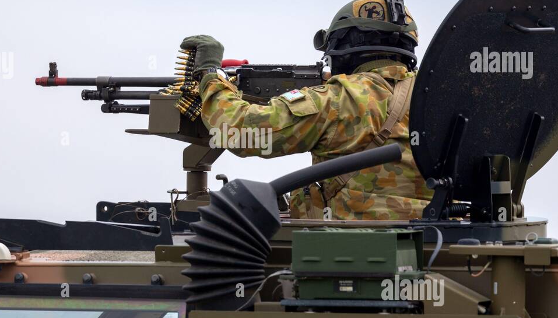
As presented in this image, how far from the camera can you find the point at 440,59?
8.50m

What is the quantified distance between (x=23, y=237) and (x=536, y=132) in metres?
3.64

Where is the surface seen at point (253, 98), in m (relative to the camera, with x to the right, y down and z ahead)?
(-0.19, -0.45, 14.50)

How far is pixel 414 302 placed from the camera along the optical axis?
6950 millimetres

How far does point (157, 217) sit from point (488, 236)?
6742mm

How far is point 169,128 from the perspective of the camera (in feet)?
44.8

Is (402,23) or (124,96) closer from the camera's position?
(402,23)

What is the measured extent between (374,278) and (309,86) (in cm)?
805

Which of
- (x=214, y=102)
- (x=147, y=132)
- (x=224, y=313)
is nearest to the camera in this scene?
(x=224, y=313)

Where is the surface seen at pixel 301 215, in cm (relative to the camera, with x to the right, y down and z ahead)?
(13, 33, 1137)

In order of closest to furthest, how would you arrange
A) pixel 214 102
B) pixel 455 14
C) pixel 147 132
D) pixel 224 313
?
pixel 224 313 < pixel 455 14 < pixel 214 102 < pixel 147 132

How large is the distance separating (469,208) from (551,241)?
7.18 ft

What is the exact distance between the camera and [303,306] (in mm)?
6829

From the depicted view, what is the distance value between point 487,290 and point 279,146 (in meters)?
3.02

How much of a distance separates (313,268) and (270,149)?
3.61 m

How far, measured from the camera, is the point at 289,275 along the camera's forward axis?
24.0 ft

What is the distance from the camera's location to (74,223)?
11.3 m

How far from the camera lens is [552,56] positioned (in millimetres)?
8880

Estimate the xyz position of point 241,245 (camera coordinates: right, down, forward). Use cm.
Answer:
(-15, 33, 748)

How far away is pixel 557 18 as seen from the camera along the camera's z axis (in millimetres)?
8630

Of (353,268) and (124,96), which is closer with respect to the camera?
(353,268)

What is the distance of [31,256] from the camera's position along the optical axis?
30.1 ft

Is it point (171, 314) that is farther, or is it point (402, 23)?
point (402, 23)
